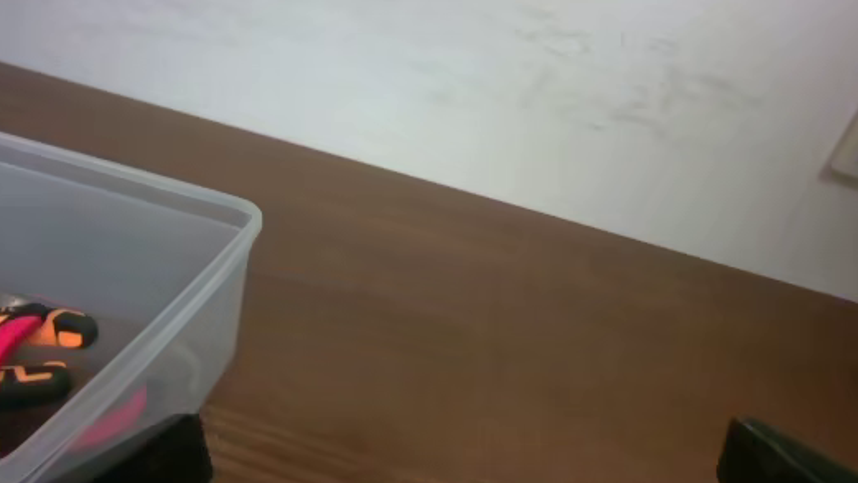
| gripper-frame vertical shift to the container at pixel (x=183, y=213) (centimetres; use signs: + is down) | 3.1 |
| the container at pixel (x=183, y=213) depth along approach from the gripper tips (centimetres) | 19.2 |
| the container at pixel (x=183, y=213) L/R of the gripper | left |
